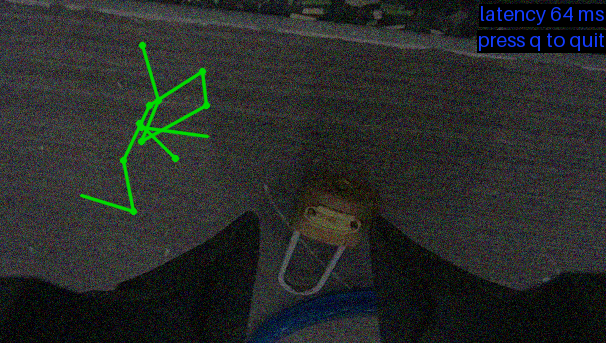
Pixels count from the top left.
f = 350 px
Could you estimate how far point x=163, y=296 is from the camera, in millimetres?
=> Looks like 61 mm.
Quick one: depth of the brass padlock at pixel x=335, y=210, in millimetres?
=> The camera is 133 mm from the brass padlock at pixel x=335, y=210.
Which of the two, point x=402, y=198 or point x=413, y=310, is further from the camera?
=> It's point x=402, y=198.
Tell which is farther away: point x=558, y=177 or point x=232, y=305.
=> Point x=558, y=177, I'd say.
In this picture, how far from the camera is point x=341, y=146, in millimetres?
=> Close to 132 mm.
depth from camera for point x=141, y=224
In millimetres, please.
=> About 171 mm from the camera.
